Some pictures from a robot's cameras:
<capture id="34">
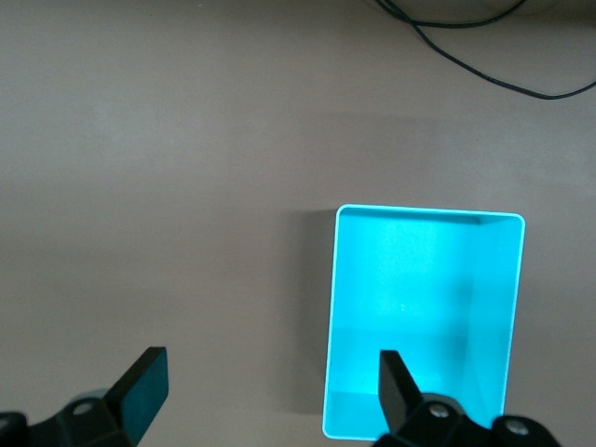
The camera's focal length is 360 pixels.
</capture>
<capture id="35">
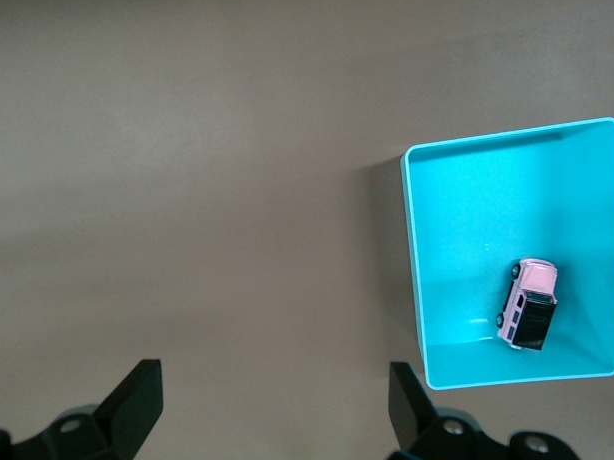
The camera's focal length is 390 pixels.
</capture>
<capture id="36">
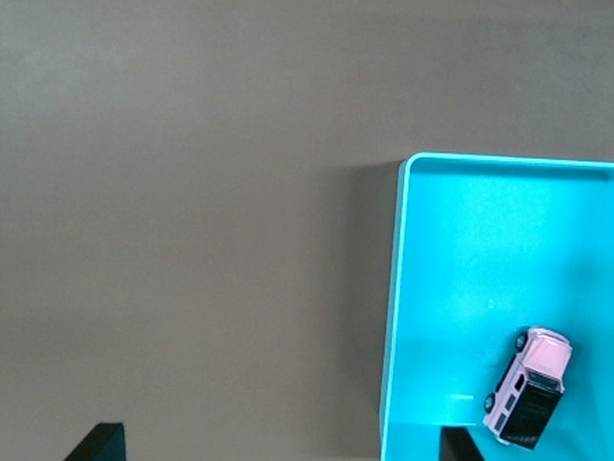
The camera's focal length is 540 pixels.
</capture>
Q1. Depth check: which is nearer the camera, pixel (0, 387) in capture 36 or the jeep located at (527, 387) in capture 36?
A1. The jeep located at (527, 387) in capture 36.

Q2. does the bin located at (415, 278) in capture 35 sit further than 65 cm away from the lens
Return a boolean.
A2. False

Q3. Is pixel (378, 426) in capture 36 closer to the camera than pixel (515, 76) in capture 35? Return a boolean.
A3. False

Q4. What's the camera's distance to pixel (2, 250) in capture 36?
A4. 55.2 cm.

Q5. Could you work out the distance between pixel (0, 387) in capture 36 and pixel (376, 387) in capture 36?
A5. 40.8 cm.

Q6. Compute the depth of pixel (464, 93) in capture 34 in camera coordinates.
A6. 51.5 cm.

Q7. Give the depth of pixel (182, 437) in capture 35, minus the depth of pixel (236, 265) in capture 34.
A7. 9.8 cm.

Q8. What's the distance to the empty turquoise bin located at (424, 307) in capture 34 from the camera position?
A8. 55.5 cm.

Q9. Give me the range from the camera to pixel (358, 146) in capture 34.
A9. 52.4 cm.

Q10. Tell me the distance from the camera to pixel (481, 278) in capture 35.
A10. 55.0 cm.

